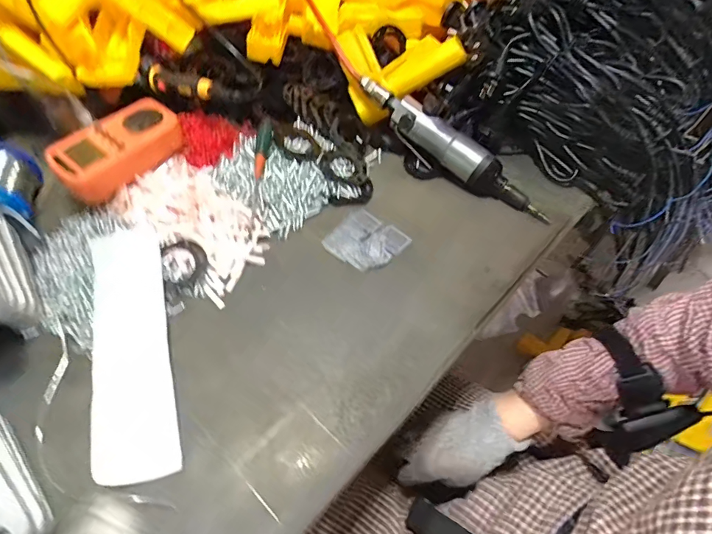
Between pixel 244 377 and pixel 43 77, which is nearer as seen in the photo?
pixel 244 377

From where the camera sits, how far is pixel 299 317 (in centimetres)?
39.2

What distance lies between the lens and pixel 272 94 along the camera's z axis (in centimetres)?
53.8

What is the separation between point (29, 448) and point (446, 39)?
0.606 m

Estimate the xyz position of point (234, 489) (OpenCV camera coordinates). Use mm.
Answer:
(-90, 164, 306)

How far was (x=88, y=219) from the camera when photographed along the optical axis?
0.428m

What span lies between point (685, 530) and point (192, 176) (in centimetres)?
48.1

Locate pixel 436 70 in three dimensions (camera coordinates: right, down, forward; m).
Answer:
(0.101, -0.246, 0.538)

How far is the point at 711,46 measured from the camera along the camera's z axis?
19.33 inches

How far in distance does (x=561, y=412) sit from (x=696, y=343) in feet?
0.409

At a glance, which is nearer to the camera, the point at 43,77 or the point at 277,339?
the point at 277,339

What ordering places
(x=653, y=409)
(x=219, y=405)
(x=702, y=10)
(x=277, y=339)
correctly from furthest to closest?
(x=702, y=10) → (x=653, y=409) → (x=277, y=339) → (x=219, y=405)

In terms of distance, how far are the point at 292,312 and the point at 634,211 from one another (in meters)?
0.405

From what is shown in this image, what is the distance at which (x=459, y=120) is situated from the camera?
52.4 cm

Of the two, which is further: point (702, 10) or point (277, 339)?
point (702, 10)

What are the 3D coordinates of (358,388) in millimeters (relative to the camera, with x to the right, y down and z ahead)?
(2, 103, 356)

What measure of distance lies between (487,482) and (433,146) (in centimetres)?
37.5

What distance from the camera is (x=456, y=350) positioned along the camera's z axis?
1.240 feet

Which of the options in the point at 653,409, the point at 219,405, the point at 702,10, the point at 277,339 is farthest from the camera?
the point at 702,10

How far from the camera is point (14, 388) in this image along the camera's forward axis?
0.335 metres

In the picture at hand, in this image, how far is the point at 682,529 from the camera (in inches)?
9.31

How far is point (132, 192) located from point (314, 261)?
0.202m

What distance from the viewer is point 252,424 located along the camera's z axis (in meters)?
0.333
